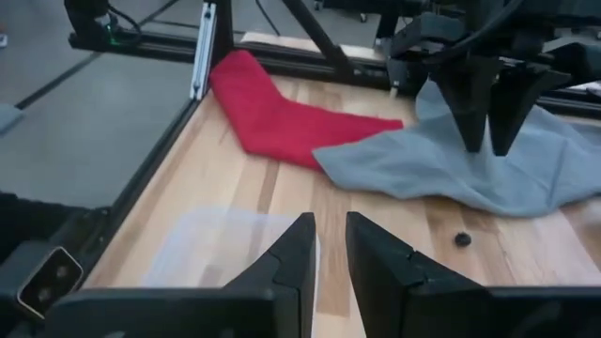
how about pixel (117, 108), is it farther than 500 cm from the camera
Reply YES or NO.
NO
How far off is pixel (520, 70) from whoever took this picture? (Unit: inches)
10 in
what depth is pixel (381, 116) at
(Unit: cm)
49 cm
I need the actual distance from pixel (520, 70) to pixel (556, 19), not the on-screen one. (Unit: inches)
2 in
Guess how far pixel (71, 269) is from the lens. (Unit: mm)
241 mm
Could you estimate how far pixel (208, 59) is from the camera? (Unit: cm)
48 cm
